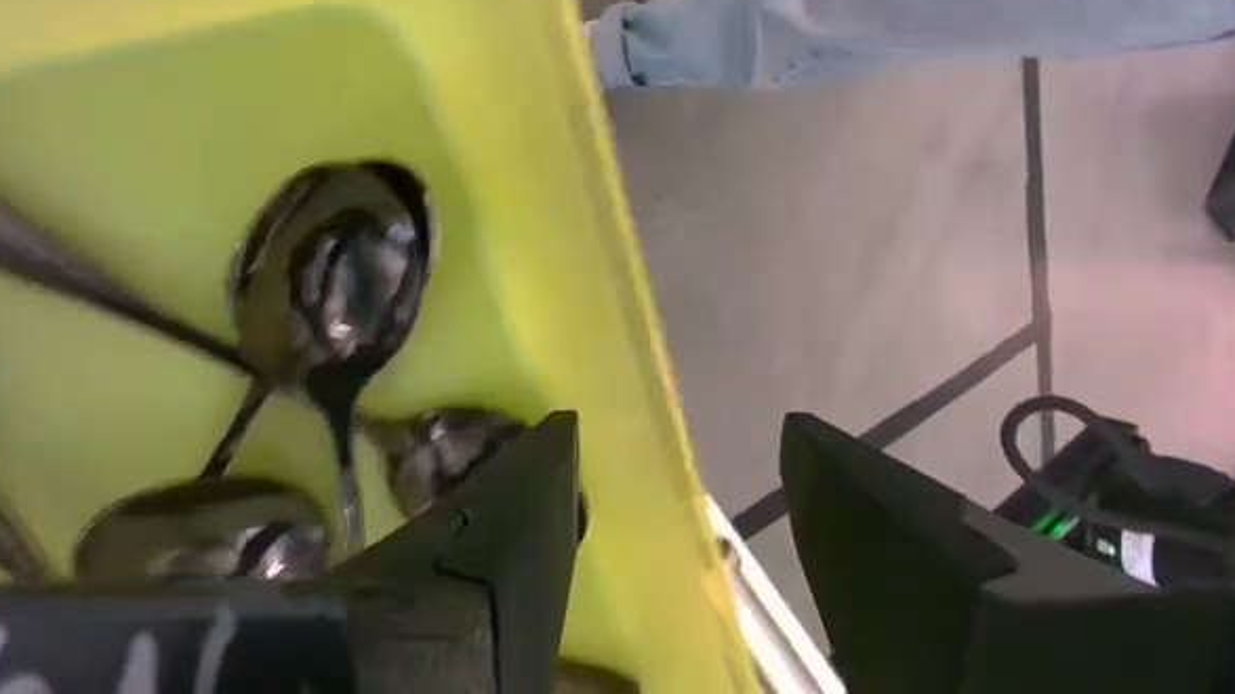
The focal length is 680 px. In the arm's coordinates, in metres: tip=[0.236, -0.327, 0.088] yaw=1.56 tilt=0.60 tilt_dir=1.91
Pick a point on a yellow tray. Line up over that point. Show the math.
Yellow tray: at (175, 66)
Where the gripper would land: (485, 352)
Gap right in the image ≈ -0.065 m
Gap up in the image ≈ 0.066 m
Image right, in the arm's axes = (cos(yaw), sin(yaw)) = (cos(1.56), sin(1.56)) = (0.011, 1.000)
Image up, in the arm's axes = (-sin(yaw), cos(yaw)) = (-1.000, 0.011)
Move = gap right × image right + gap up × image up = -0.065 × (0.011, 1.000) + 0.066 × (-1.000, 0.011) = (-0.067, -0.064) m
Target = tip + move = (0.236, -0.327) + (-0.067, -0.064) = (0.169, -0.391) m
Length of the move = √((-0.067)² + (-0.064)²) = 0.093 m
Already lined up (within 0.02 m)? 0.093 ≥ 0.02, so no
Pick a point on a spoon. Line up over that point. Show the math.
Spoon: at (230, 526)
Where the gripper would land: (485, 352)
Gap right in the image ≈ -0.063 m
Gap up in the image ≈ -0.026 m
Image right, in the arm's axes = (cos(yaw), sin(yaw)) = (cos(1.56), sin(1.56)) = (0.011, 1.000)
Image up, in the arm's axes = (-sin(yaw), cos(yaw)) = (-1.000, 0.011)
Move = gap right × image right + gap up × image up = -0.063 × (0.011, 1.000) + (-0.026) × (-1.000, 0.011) = (0.025, -0.063) m
Target = tip + move = (0.236, -0.327) + (0.025, -0.063) = (0.261, -0.390) m
Length of the move = √(0.025² + (-0.063)²) = 0.068 m
Already lined up (within 0.02 m)? 0.068 ≥ 0.02, so no
